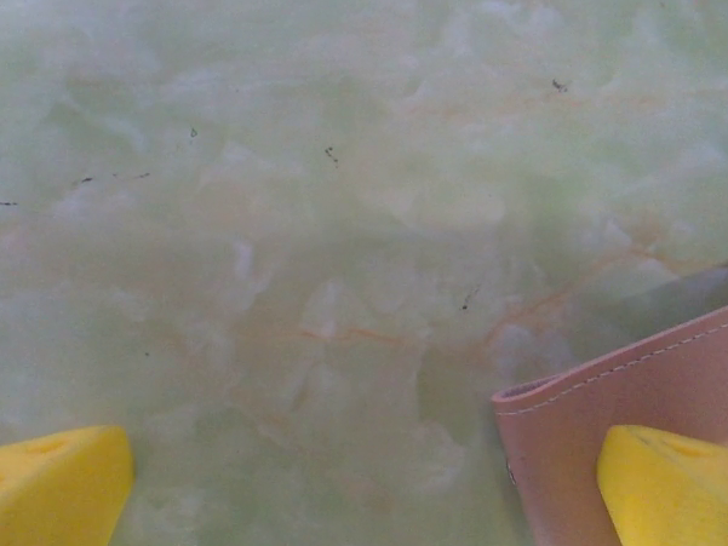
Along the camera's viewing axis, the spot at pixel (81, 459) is 7.8 cm out.
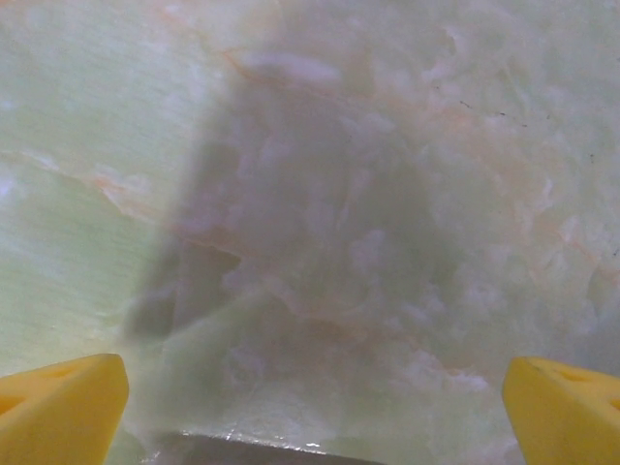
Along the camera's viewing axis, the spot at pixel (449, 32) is 13.7 cm out.
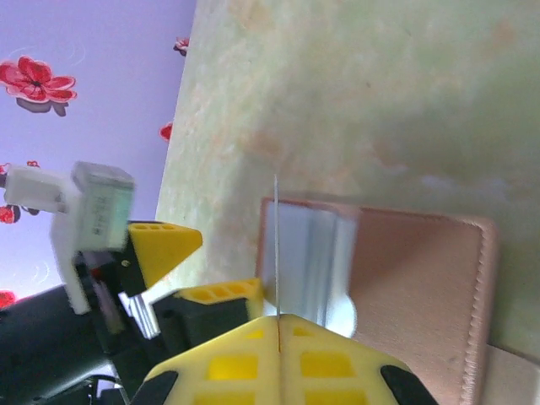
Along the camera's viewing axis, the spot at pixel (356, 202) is 17.3 cm out.
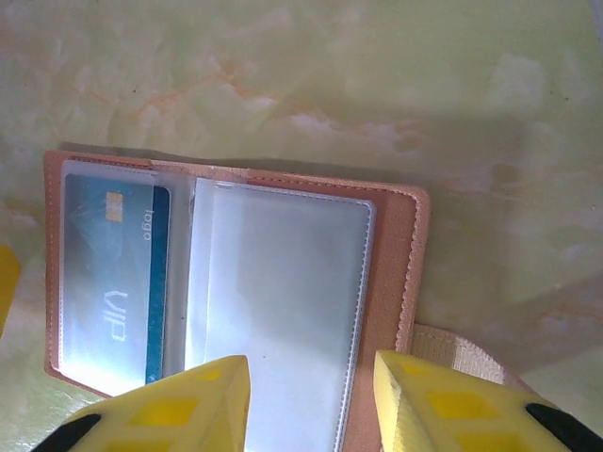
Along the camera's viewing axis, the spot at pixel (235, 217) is 12.9 cm out.
